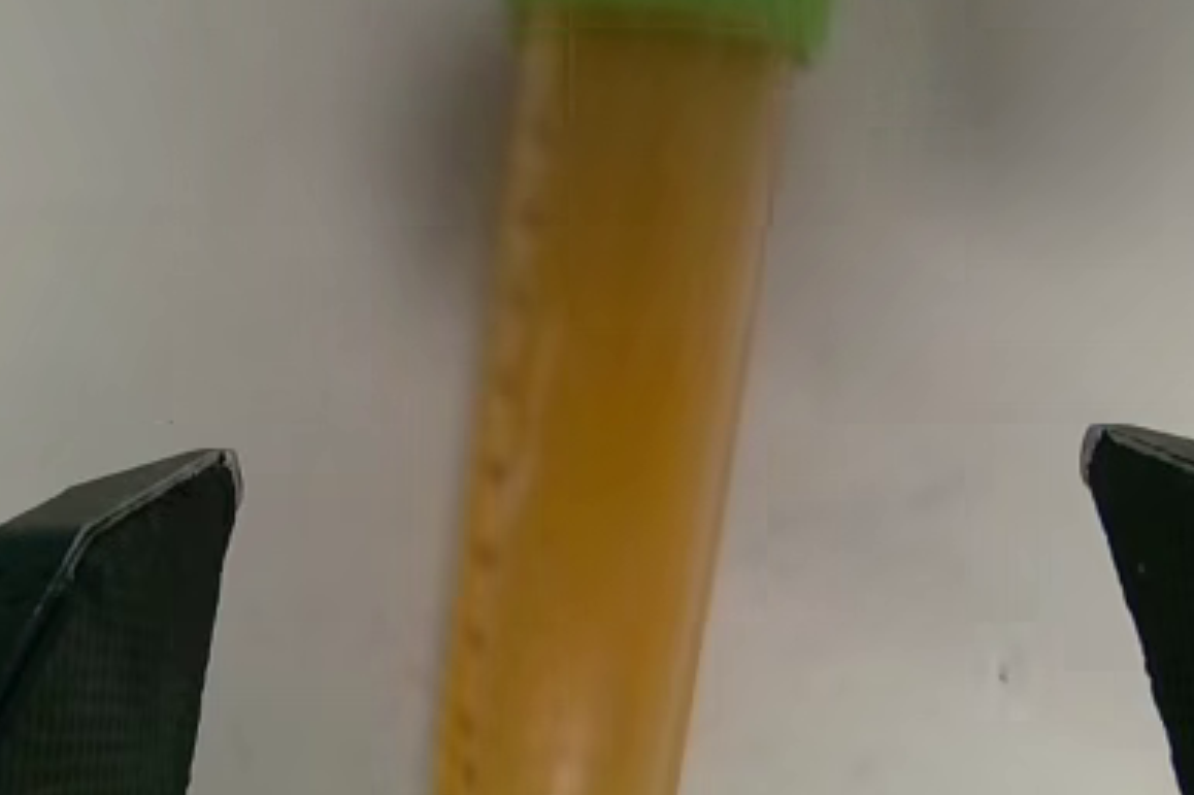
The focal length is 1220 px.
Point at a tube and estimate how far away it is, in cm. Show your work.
Position in the image: (617, 471)
Endpoints: (474, 446), (726, 471)
Size in the image = √((726 − 474)² + (471 − 446)²) = 253 px
Physical size ≈ 2.9 cm
Depth = focal length × physical size / size in the image = 1220 × 2.9 / 253 = 14.0 cm
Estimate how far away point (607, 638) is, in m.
0.137
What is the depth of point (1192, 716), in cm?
8.5
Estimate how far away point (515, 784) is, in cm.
13.9
